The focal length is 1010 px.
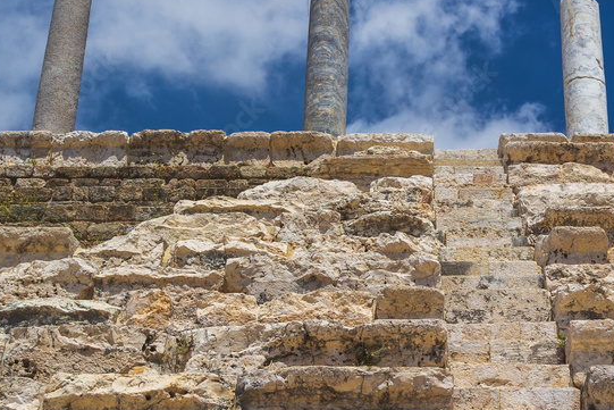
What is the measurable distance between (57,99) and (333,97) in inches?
156

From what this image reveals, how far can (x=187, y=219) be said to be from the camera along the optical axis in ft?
24.6

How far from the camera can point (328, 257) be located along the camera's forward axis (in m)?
6.69

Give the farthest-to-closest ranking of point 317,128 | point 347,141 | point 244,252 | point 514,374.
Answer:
point 317,128, point 347,141, point 244,252, point 514,374

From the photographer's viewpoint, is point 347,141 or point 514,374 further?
point 347,141

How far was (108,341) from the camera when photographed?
6.14 meters

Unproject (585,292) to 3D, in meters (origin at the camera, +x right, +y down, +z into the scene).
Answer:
(1.69, 0.53, 6.20)

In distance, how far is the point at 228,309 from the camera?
6371 millimetres

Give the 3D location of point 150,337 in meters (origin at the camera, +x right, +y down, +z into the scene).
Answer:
(-0.95, 0.80, 6.17)

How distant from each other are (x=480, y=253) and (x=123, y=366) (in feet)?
8.79

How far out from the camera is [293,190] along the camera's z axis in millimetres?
7709

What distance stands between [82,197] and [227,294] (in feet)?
7.35

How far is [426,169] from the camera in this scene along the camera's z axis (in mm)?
7816

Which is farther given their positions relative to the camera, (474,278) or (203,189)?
(203,189)

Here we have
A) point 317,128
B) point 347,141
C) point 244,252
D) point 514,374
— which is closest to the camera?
point 514,374

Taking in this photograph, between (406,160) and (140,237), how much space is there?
83.2 inches

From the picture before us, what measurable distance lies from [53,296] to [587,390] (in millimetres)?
3411

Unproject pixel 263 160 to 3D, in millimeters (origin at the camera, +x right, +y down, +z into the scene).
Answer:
(-352, -362, 8256)

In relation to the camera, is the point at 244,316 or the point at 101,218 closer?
the point at 244,316

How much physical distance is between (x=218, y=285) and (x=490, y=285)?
1771 millimetres

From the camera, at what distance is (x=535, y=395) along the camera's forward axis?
222 inches

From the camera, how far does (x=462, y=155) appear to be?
9081mm

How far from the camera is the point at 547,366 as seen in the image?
19.1ft
